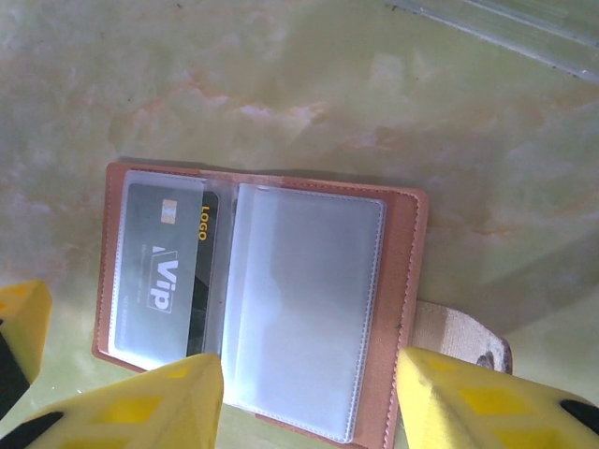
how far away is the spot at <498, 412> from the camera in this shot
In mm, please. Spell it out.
Sixty-nine millimetres

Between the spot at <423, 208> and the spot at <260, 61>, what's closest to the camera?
The spot at <423, 208>

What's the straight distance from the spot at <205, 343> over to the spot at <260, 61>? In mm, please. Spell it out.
One hundred thirty millimetres

